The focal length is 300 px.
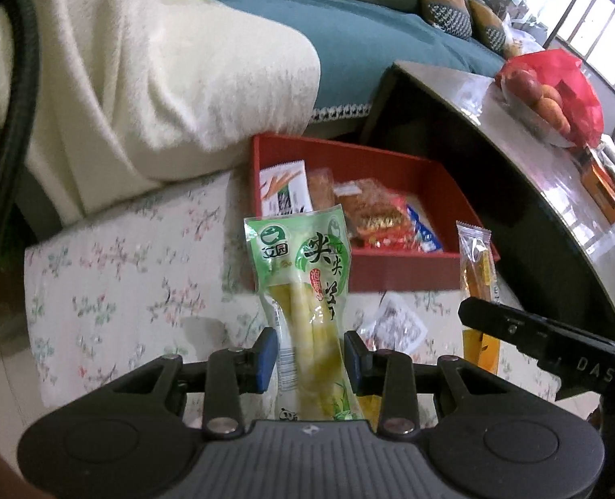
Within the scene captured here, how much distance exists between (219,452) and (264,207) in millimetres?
301

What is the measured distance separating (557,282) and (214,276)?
456 mm

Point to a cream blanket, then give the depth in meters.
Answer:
[146,92], 0.218 meters

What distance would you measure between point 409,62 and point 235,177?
0.35 m

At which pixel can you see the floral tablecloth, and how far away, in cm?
(117, 293), 25.1 cm

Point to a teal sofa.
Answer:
[368, 44]

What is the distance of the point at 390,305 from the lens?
316mm

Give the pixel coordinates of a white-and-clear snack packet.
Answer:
(392,324)

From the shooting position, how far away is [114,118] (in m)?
0.21

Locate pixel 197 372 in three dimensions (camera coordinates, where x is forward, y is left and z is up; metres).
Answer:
(0.089, 0.037, -0.040)

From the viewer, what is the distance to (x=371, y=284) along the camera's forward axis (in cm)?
31.0

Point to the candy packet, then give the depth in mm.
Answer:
(477, 265), 173 mm

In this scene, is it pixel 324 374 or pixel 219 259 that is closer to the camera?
pixel 324 374

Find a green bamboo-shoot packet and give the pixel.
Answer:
(308, 293)

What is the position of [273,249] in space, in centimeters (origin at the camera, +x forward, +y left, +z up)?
(15.9, 1.8, 0.0)

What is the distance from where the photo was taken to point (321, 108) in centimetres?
37.8

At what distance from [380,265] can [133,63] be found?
0.30 metres

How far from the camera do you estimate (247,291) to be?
291mm

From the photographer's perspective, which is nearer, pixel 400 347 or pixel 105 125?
pixel 105 125

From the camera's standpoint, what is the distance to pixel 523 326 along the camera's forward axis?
0.422 ft

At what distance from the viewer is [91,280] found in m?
0.25

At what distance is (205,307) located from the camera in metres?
0.27

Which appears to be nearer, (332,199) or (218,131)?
(218,131)
